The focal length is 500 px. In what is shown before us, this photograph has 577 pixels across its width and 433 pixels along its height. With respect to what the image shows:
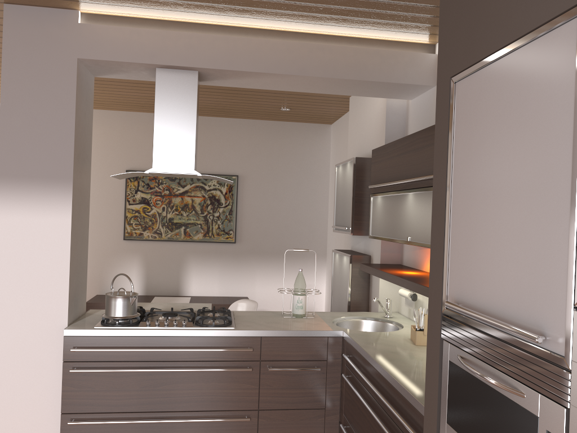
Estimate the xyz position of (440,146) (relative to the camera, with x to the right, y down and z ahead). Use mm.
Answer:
(510, -233, 1672)

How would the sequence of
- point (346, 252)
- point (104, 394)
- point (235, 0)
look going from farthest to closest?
point (346, 252) → point (104, 394) → point (235, 0)

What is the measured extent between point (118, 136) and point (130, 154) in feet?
0.82

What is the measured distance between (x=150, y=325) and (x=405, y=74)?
85.2 inches

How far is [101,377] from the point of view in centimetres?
279

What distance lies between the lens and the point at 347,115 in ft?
17.4

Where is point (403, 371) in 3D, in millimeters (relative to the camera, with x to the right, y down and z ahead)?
(512, 693, 2230)

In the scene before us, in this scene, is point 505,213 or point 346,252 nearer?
point 505,213

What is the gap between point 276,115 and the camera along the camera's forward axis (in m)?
5.64

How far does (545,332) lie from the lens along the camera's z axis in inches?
44.2

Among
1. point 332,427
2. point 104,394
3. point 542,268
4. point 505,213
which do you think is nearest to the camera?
point 542,268

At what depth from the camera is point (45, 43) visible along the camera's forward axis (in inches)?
111

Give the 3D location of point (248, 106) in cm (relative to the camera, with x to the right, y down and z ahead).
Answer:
(-41, -115, 520)

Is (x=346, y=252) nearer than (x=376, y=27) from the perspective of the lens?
No

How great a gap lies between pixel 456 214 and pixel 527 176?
1.20ft

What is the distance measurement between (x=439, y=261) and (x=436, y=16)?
168 cm

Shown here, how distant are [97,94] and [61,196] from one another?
2.42 meters

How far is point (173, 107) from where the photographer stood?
2.99 meters

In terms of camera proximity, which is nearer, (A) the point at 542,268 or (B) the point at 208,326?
(A) the point at 542,268

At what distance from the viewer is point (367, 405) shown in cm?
239

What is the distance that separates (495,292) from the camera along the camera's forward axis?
1.33 meters

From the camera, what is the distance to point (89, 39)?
112 inches

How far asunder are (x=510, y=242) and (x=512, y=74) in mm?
434
